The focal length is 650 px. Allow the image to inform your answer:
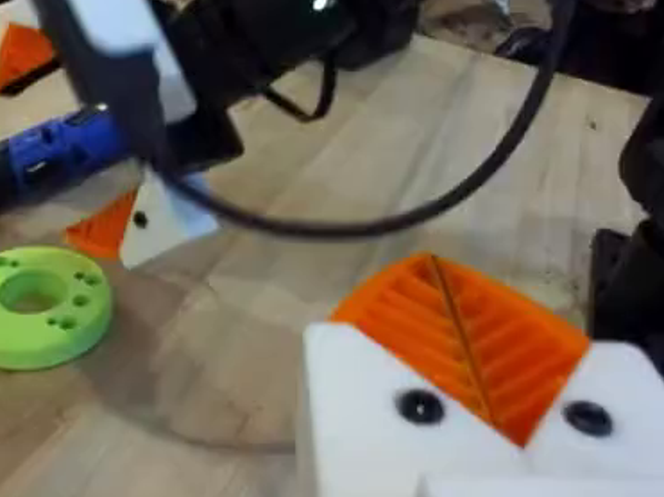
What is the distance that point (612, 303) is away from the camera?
442mm

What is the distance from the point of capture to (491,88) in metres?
0.804

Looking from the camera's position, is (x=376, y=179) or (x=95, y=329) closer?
(x=95, y=329)

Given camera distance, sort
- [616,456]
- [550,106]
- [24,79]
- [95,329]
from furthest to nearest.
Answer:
[550,106]
[24,79]
[95,329]
[616,456]

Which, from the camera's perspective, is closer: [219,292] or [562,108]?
[219,292]

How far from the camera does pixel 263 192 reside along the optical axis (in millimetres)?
526

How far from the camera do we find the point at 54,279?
1.243 ft

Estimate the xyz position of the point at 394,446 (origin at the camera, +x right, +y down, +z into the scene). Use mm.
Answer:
(10, 33, 109)

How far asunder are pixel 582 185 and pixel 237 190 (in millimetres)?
337

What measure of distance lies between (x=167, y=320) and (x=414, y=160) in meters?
0.318

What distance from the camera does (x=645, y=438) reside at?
11.5cm

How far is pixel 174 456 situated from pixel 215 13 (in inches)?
8.60

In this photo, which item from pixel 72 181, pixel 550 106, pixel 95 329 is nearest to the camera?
pixel 95 329

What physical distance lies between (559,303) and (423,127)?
0.266 meters

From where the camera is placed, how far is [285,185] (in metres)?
0.543

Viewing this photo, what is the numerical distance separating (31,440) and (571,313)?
35.9 cm

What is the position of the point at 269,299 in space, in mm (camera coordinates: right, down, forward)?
(-41, 33, 424)

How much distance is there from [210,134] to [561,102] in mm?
571

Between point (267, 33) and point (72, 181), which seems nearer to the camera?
point (267, 33)

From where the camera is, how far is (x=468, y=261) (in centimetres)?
50.2

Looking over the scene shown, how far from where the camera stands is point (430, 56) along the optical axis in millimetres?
863

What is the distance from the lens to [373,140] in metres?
0.637

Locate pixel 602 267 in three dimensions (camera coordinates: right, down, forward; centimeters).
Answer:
(20.0, 1.4, 50.5)
